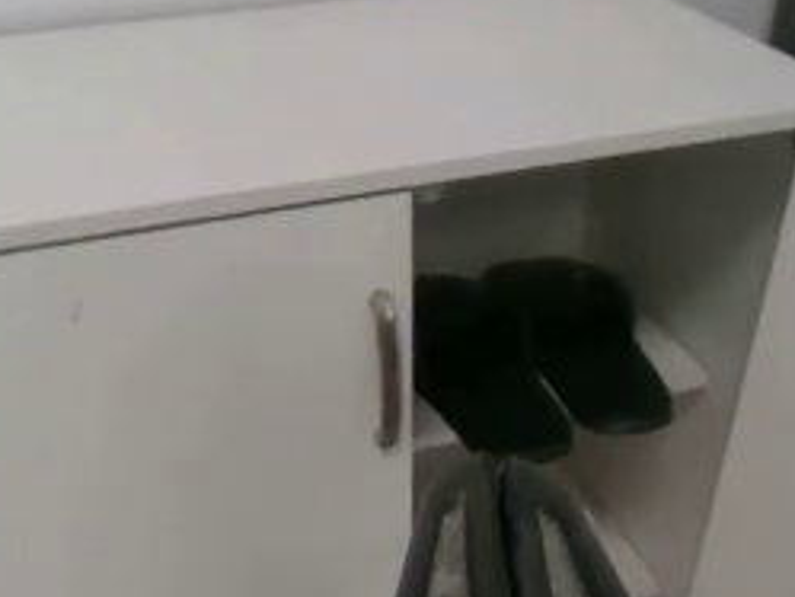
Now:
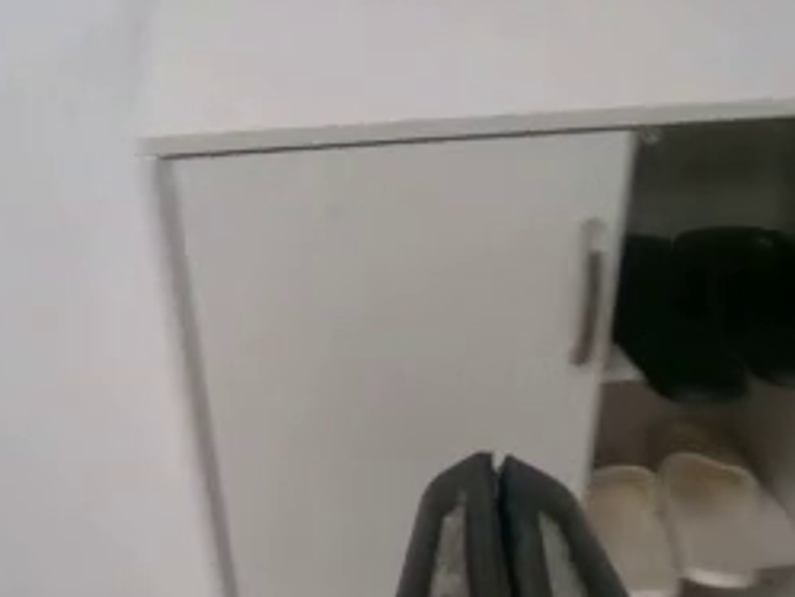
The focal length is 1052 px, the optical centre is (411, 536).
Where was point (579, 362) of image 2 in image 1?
[387, 444]
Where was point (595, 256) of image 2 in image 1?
[387, 327]
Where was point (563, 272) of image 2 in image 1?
[355, 353]
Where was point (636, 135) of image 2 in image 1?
[416, 195]
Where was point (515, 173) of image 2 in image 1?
[280, 252]
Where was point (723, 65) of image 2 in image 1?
[502, 106]
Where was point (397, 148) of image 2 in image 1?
[135, 237]
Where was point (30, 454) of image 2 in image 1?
out of view
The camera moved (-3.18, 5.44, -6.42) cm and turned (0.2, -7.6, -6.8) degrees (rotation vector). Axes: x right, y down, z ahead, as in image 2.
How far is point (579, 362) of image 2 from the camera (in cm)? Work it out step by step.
In image 1: (387, 444)
Lens distortion: small
With the camera's turn undone = (387, 444) rotated by (-0.2, 7.6, 6.8) degrees = (538, 453)
Shift in y = 453 − 362 = 91 px
Pixels from centre = 453 − 536 = -83 px
Depth = (focal length × move down − pixels from centre × move ahead) ÷ shift = (1052 × 5.44 − (-83) × (-6.42)) ÷ 91 = (5722.88 − 532.86) ÷ 91 = 5190.02 ÷ 91 = 57.0 cm
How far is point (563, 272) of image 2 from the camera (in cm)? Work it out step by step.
In image 1: (355, 353)
Lens distortion: small
With the camera's turn undone = (355, 353) rotated by (-0.2, 7.6, 6.8) degrees = (516, 359)
Shift in y = 359 − 272 = 87 px
Pixels from centre = 359 − 536 = -177 px
Depth = (focal length × move down − pixels from centre × move ahead) ÷ shift = (1052 × 5.44 − (-177) × (-6.42)) ÷ 87 = (5722.88 − 1136.34) ÷ 87 = 4586.54 ÷ 87 = 52.7 cm
